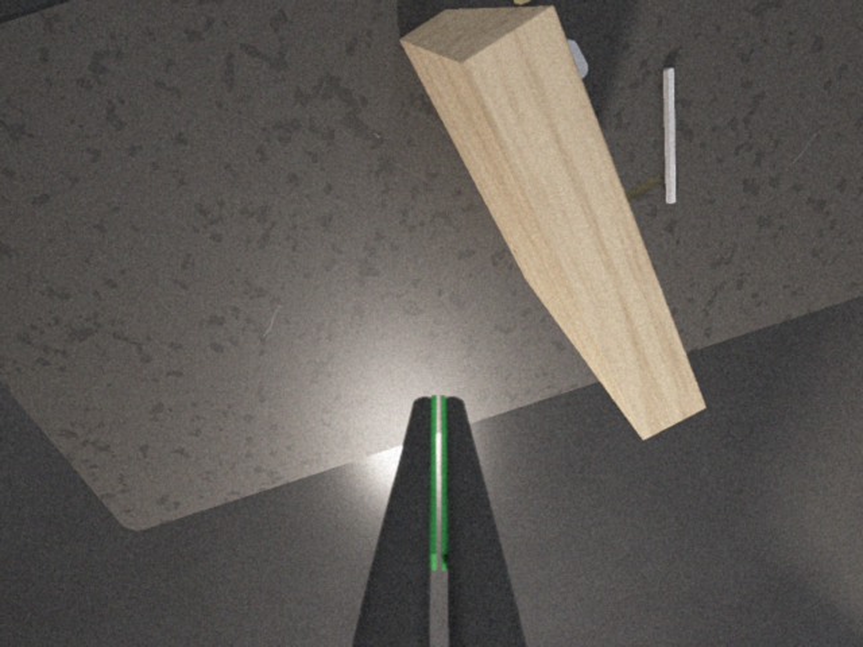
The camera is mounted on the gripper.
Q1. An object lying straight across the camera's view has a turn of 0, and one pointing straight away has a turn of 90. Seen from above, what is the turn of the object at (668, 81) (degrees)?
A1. Approximately 77°

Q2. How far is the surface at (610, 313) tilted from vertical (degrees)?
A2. Approximately 90°

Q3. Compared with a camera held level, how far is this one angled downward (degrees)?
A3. Approximately 60°

